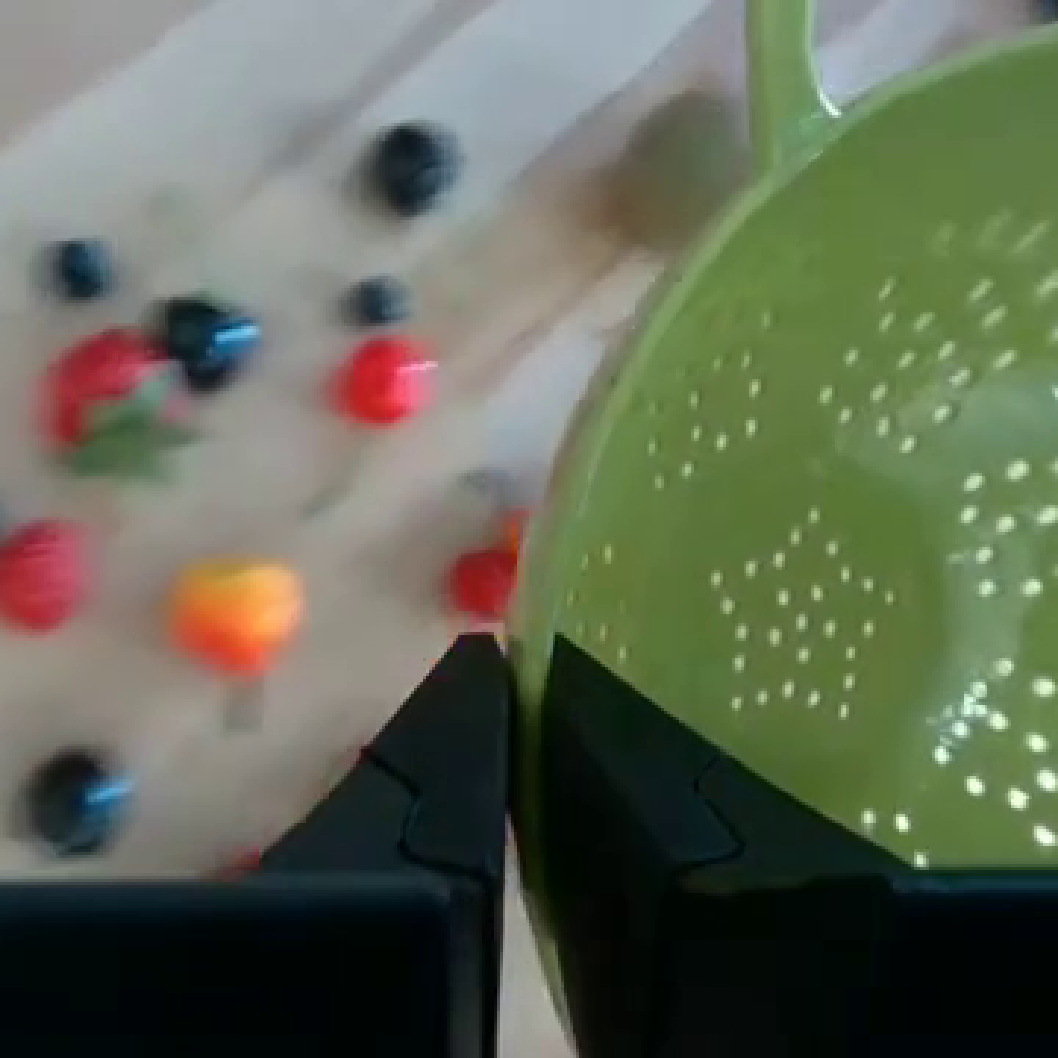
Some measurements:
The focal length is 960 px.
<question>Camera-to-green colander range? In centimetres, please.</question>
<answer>About 15.8 cm.</answer>
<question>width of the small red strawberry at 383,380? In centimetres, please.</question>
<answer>About 2.6 cm.</answer>
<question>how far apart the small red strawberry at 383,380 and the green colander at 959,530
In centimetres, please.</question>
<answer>About 14.8 cm.</answer>
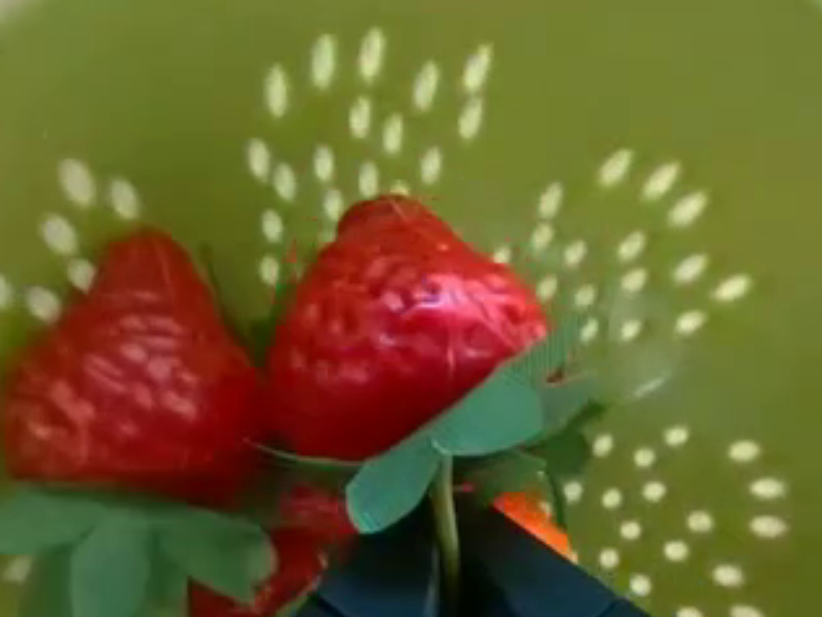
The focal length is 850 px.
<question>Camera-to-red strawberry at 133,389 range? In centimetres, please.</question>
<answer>About 9.7 cm.</answer>
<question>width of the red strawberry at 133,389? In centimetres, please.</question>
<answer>About 2.8 cm.</answer>
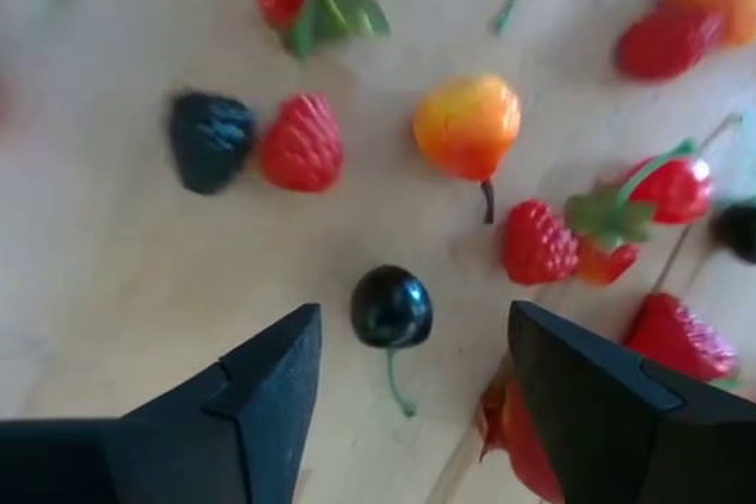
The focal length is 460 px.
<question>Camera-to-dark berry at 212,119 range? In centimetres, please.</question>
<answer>About 11.4 cm.</answer>
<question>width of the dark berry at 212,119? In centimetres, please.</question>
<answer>About 1.9 cm.</answer>
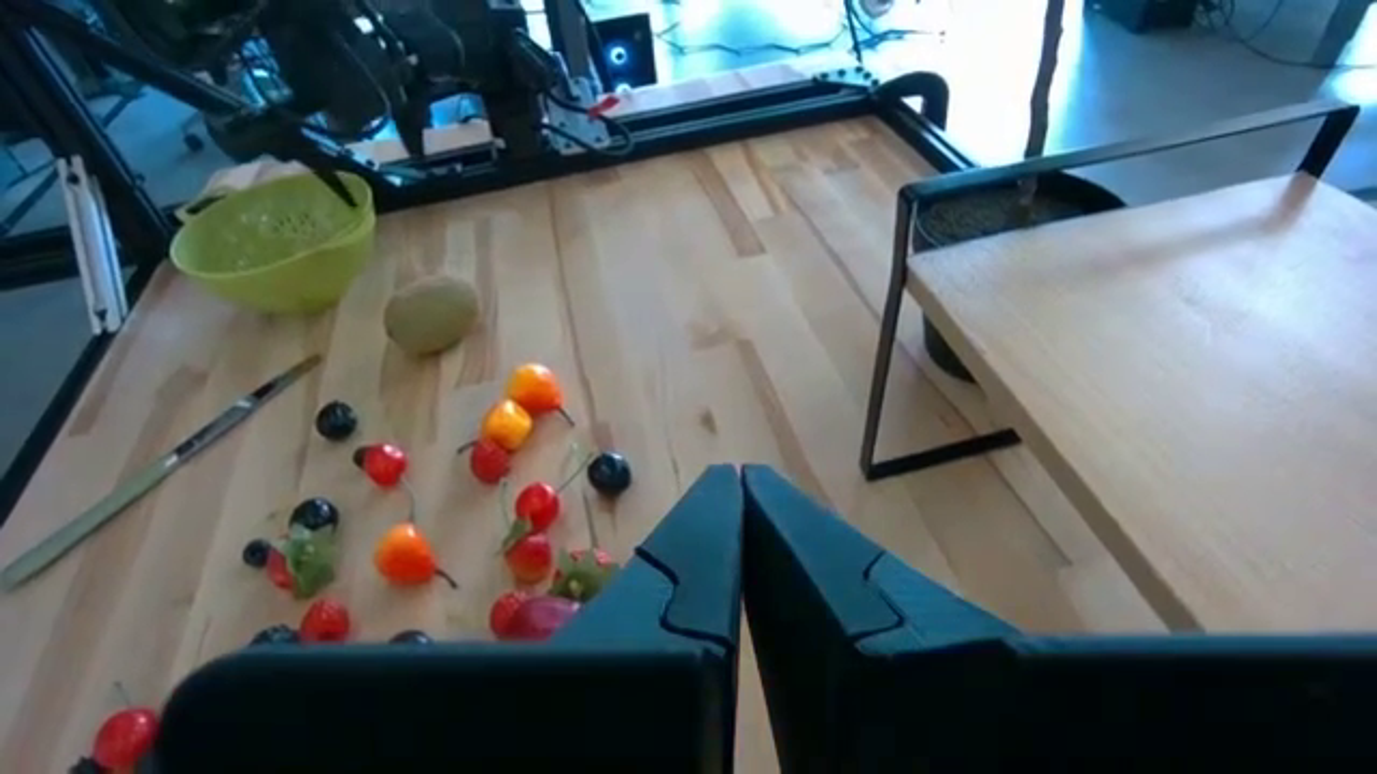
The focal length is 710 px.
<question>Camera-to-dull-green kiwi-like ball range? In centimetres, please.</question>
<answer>About 49.6 cm.</answer>
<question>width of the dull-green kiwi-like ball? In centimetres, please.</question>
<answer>About 6.6 cm.</answer>
